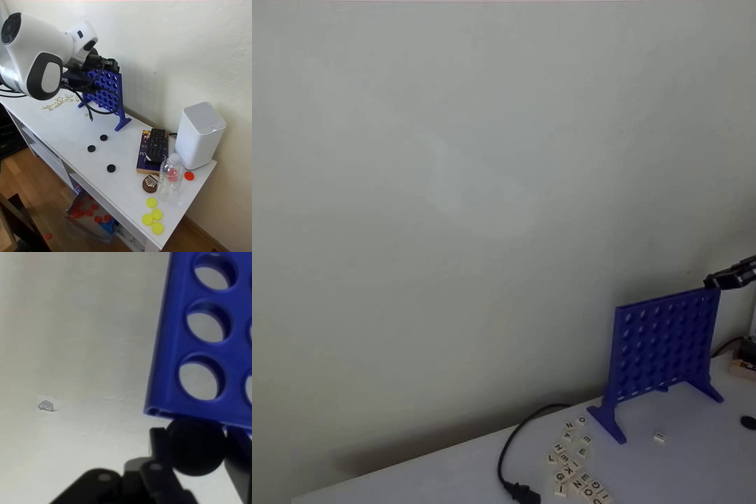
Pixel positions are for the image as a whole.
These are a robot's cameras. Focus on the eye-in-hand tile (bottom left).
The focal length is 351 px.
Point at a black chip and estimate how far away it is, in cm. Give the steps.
Position in the image: (195, 451)
Edge pixels: (195, 419), (195, 476)
Apparent span = 476 − 419 = 57 px
Physical span ≈ 2.7 cm
Distance from the camera = focal length × physical span / apparent span = 351 × 2.7 / 57 = 16.6 cm
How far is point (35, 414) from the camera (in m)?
0.29
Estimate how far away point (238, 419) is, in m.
0.17
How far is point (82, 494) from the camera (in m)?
0.11
